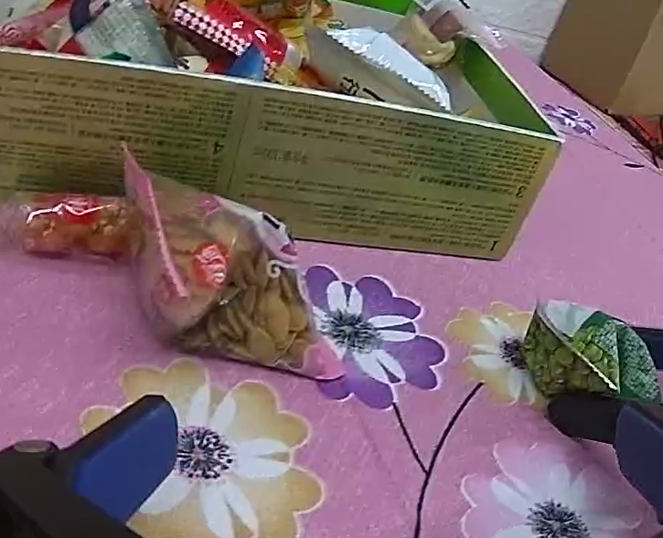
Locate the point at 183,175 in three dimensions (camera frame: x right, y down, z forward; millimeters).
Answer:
(-58, -36, 259)

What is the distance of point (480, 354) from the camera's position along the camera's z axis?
26.8cm

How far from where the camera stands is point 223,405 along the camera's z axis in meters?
0.215

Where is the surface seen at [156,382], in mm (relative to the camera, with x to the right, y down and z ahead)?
(-57, 37, 214)

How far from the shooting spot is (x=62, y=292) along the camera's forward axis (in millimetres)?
230

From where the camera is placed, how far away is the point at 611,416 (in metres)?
0.226

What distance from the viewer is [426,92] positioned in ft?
0.951

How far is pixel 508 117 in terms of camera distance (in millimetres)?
326

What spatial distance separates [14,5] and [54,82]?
0.216m

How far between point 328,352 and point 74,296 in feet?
0.306

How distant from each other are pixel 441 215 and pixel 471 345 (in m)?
0.061

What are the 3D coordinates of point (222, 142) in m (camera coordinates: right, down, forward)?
(-0.041, -0.047, 0.251)

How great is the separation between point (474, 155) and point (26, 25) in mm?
198

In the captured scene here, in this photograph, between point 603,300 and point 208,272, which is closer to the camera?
point 208,272

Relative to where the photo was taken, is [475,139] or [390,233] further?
[390,233]

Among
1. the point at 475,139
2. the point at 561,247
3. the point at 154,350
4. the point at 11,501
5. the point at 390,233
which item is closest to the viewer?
the point at 11,501

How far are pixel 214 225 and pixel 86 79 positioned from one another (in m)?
0.076

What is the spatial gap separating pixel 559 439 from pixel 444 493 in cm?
5.9

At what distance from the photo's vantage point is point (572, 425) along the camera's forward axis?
239mm

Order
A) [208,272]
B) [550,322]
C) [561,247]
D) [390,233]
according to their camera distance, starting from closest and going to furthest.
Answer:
[208,272]
[550,322]
[390,233]
[561,247]

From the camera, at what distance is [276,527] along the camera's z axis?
0.186 m

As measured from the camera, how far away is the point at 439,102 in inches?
11.45
